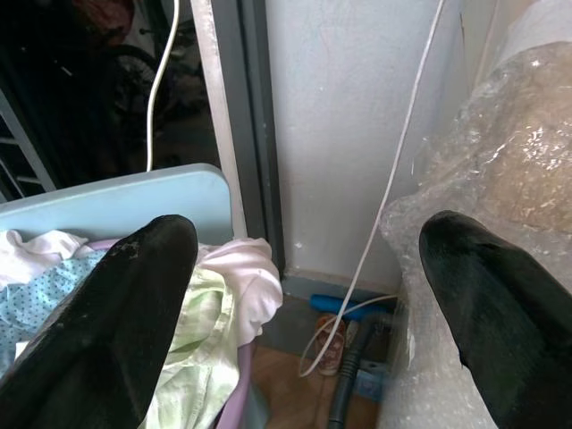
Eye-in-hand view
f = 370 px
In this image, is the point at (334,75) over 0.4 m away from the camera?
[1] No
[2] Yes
[2] Yes
